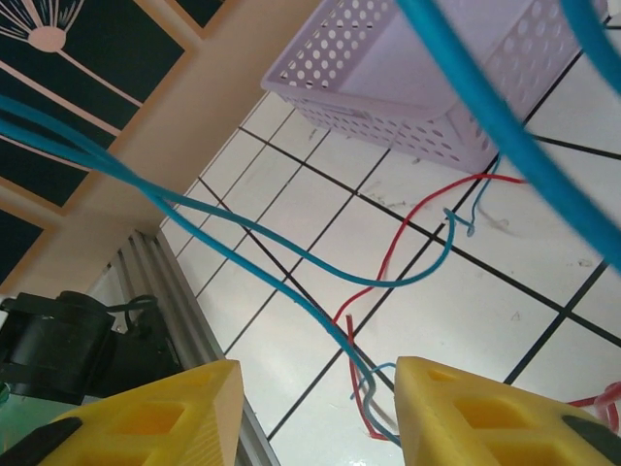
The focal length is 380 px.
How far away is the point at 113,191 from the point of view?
60.9cm

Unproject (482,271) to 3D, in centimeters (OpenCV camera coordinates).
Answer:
(11.3, 2.3, 25.1)

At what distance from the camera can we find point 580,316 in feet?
0.674

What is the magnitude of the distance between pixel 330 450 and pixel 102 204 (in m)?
0.532

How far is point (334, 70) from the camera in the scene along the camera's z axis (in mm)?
447

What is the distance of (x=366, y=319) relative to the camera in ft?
0.944

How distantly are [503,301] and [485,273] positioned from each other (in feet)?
0.073

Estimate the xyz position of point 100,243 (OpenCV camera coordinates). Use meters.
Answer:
(-0.348, 0.010, 0.631)

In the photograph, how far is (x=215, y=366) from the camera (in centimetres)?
8.4

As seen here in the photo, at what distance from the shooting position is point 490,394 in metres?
0.071

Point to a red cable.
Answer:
(388, 257)

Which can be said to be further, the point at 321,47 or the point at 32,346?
the point at 321,47

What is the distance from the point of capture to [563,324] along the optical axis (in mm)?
209

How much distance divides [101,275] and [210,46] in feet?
1.373

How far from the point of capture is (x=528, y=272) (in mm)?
233

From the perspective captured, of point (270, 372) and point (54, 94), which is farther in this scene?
point (54, 94)

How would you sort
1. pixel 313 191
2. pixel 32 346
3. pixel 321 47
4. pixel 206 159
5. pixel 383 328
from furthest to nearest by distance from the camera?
pixel 206 159 → pixel 321 47 → pixel 313 191 → pixel 32 346 → pixel 383 328

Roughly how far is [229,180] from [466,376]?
48.6 centimetres
